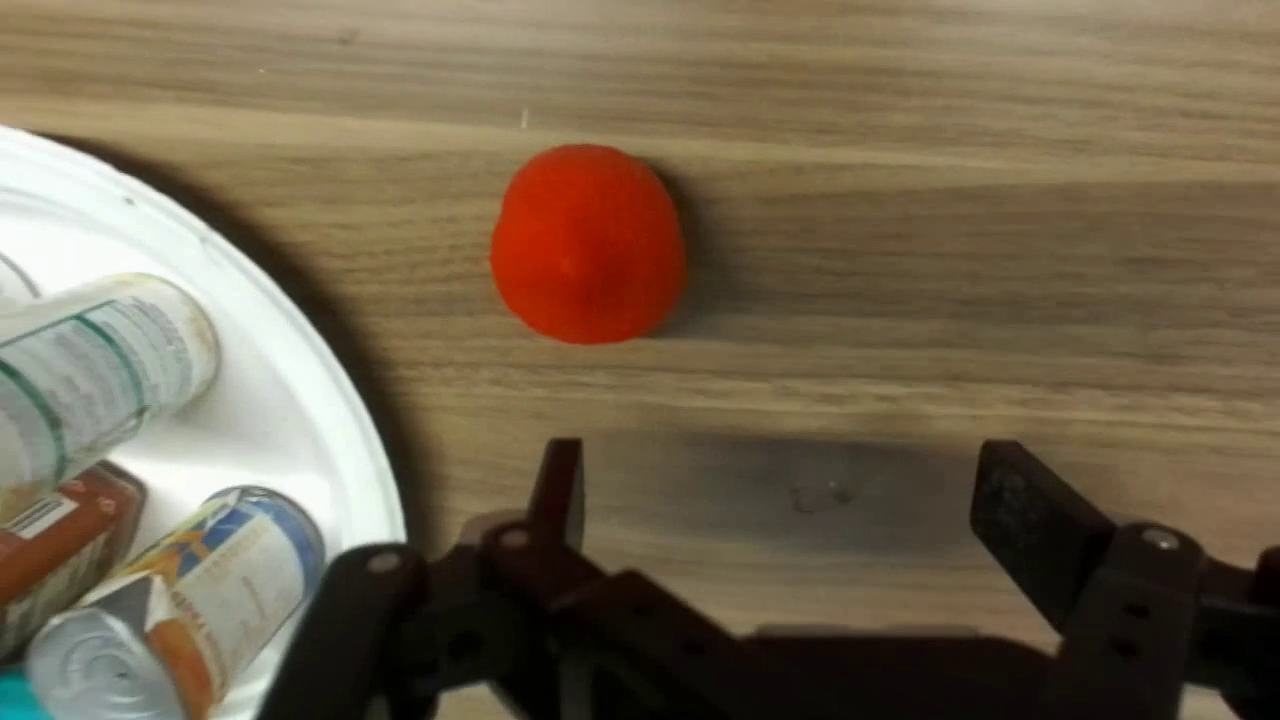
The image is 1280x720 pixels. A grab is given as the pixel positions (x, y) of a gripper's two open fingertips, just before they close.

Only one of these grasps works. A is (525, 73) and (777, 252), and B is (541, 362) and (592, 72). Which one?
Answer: B

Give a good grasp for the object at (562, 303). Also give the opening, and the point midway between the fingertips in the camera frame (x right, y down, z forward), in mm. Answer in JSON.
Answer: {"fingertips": [[480, 142], [711, 326]], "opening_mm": 67, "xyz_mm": [-10, -30, 170]}

